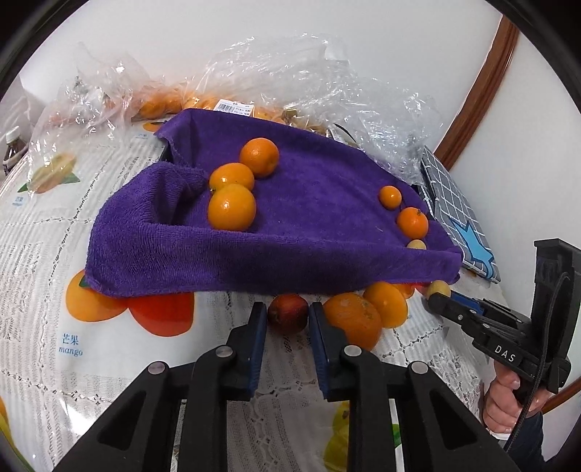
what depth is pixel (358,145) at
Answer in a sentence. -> Pixel (358,145) lies at roughly 31.3 centimeters from the camera.
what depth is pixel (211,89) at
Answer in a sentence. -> Pixel (211,89) lies at roughly 26.8 centimeters from the camera.
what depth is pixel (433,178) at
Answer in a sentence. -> Pixel (433,178) lies at roughly 35.2 centimeters from the camera.
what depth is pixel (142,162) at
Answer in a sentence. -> Pixel (142,162) lies at roughly 17.7 centimeters from the camera.
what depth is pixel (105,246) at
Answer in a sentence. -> Pixel (105,246) lies at roughly 9.3 centimeters from the camera.
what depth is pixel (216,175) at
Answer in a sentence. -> Pixel (216,175) lies at roughly 15.6 centimeters from the camera.
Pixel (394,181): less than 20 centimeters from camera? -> No.
